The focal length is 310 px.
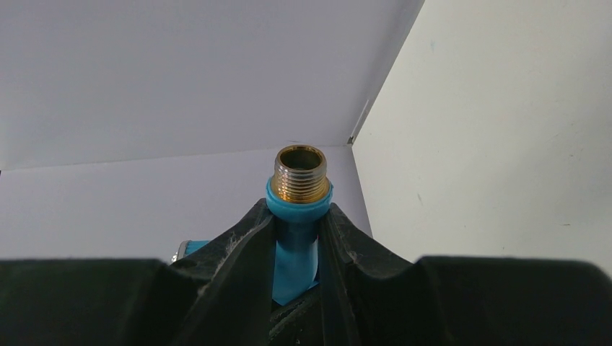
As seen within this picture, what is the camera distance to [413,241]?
59.6 cm

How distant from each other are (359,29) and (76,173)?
805 millimetres

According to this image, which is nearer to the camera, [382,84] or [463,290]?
[463,290]

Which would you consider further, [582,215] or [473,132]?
[473,132]

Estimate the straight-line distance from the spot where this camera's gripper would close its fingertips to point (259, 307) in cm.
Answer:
6.0

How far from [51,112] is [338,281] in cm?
81.4

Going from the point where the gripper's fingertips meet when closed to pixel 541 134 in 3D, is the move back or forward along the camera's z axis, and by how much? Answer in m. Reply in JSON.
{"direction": "forward", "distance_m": 0.170}

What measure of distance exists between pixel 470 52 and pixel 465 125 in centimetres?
9.8

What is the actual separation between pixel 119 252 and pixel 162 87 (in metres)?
0.417

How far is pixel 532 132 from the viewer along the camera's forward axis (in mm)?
330

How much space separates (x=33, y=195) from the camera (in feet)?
2.585

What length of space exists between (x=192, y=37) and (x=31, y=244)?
64.0cm

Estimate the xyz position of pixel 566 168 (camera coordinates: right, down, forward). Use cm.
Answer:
(25.3, -0.3, 29.6)

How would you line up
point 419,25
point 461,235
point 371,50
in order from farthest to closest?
1. point 371,50
2. point 419,25
3. point 461,235

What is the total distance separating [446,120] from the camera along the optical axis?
471mm

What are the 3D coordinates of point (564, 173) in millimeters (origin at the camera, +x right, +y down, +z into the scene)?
(252, 2, 298)

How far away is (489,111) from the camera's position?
0.386 m

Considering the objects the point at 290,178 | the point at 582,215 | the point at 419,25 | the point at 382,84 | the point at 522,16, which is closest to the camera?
the point at 290,178

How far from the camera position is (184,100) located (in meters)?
0.689

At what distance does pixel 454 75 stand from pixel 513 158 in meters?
0.156

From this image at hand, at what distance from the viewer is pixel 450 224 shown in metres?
0.479

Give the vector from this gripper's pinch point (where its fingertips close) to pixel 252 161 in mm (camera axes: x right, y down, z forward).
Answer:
(-147, -47, 759)

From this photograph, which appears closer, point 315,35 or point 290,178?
point 290,178

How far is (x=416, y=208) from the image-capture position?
57.7 centimetres

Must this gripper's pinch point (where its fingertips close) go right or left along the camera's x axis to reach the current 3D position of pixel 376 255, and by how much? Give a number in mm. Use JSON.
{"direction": "right", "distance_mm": 22}

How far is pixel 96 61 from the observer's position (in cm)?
56.6

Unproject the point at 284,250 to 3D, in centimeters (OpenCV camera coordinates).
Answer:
(-0.8, 3.5, 13.8)
